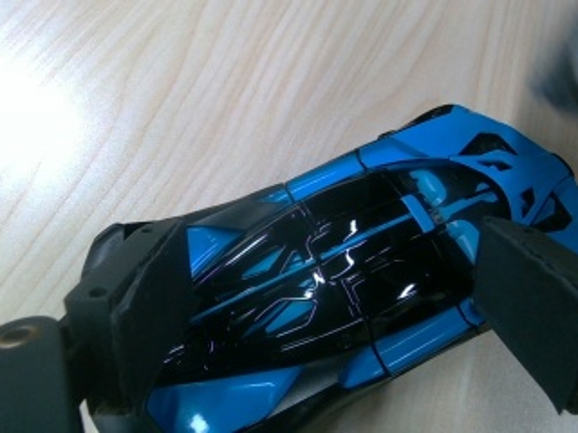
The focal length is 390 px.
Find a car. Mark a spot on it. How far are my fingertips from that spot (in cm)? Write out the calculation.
Where the fingertips would meet: pixel (328, 242), depth ≈ 11.4 cm
Car: pixel (333, 257), depth ≈ 9.3 cm
Ahead = object depth − fingertip depth = 9.3 − 11.4 = -2.1 cm
Right of the fingertips ≈ -0.1 cm
Down from the fingertips ≈ 0.2 cm
Distance = √(ahead² + right² + down²) = √((-2.1)² + (-0.1)² + 0.2²) = 2.1 cm
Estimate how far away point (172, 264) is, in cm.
7.9
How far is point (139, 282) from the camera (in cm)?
6.7
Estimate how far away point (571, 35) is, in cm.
17.8
